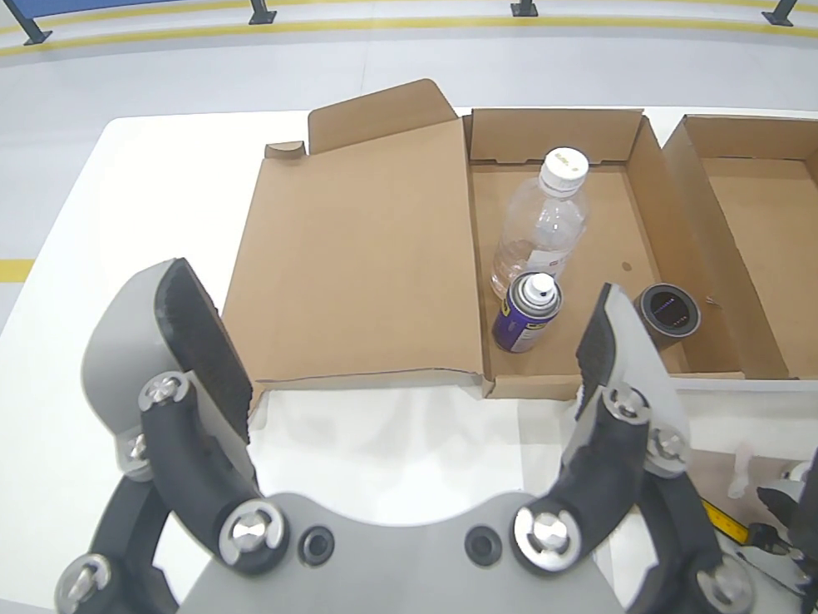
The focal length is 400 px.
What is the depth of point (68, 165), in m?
1.692
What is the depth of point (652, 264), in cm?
43.4
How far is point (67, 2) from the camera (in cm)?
220.6
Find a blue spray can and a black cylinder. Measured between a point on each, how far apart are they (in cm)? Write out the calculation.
Blue spray can: pixel (528, 310), depth ≈ 31.6 cm
Black cylinder: pixel (668, 314), depth ≈ 35.0 cm
Gap across the image ≈ 13.9 cm
Depth gap = 35.0 - 31.6 = 3.4 cm
Straight-line distance = √(gap across the image² + depth gap²) = √(13.9² + 3.4²) = 14.3 cm
